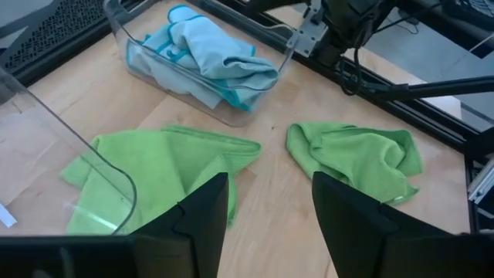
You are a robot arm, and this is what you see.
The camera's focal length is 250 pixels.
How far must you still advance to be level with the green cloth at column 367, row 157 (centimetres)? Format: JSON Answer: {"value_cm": 25.8}
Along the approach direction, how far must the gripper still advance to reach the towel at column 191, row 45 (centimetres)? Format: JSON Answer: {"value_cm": 29.2}
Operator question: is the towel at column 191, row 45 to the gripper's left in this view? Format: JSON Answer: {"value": true}
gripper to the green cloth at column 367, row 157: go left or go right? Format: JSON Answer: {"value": "right"}
